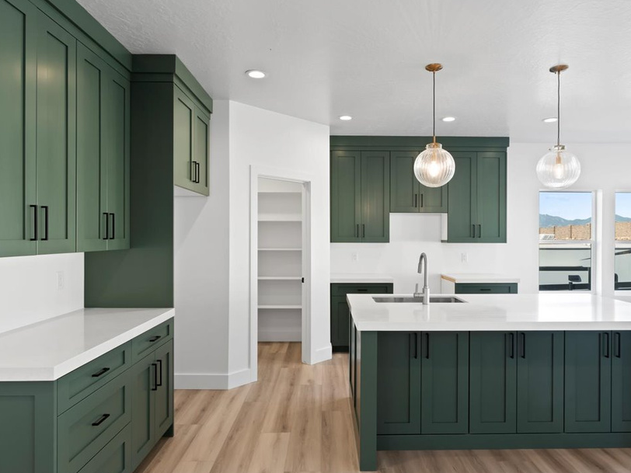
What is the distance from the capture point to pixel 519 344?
2.85 m

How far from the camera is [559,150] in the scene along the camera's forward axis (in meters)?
3.11

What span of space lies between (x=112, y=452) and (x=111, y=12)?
2.30 m

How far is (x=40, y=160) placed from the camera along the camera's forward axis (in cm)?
214

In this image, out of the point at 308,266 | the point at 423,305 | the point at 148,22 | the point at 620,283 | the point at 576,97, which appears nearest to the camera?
the point at 148,22

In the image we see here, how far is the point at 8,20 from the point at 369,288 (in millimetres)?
4251

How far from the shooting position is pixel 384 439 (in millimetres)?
2894

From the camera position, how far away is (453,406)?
9.42 feet

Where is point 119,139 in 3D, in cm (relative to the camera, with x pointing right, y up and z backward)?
(-125, 62, -293)

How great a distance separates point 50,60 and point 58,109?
8.9 inches

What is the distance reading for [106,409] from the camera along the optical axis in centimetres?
219

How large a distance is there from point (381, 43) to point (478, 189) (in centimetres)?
322

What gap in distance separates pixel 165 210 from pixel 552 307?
2.79 meters

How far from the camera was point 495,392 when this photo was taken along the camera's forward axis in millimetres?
2859

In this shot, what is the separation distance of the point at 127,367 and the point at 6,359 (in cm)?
65

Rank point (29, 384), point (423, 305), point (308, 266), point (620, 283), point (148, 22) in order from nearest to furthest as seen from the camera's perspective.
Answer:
point (29, 384), point (148, 22), point (423, 305), point (308, 266), point (620, 283)

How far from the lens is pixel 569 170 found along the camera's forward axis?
3.09m

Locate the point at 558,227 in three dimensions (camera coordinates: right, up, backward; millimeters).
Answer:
(3293, 126, -5873)

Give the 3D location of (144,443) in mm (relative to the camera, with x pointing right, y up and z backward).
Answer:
(-986, -1200, -2640)

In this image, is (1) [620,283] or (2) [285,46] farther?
(1) [620,283]

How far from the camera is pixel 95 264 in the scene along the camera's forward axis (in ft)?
10.1

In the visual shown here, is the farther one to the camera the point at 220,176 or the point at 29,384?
the point at 220,176

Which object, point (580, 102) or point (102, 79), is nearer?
point (102, 79)
